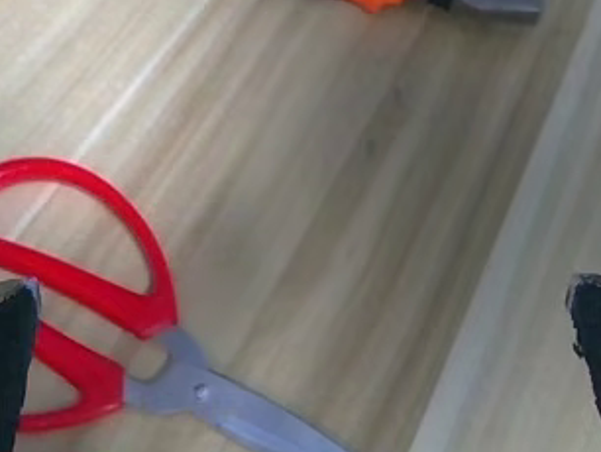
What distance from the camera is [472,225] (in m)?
0.28

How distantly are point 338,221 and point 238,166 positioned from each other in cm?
4.1

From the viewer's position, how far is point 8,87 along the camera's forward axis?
0.28 m

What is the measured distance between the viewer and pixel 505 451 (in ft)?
0.78

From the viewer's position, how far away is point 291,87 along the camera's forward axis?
29.9cm

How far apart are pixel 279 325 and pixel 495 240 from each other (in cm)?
8.3

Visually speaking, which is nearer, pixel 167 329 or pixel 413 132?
pixel 167 329

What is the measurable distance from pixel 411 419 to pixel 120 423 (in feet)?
0.29

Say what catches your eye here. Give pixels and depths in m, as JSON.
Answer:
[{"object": "scissors", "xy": [79, 283], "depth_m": 0.229}]

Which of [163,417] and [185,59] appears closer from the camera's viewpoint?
[163,417]

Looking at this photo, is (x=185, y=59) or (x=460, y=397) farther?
(x=185, y=59)

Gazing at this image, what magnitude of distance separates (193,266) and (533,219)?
121 mm

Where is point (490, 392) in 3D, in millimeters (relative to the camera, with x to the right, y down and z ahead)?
(58, 52, 246)

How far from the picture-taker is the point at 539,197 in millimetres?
286

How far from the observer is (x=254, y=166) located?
0.28m

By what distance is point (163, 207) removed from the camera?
0.26m

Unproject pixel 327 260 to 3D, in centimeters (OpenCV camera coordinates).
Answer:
(0.8, 1.2, 26.3)

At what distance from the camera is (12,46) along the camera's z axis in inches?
11.44
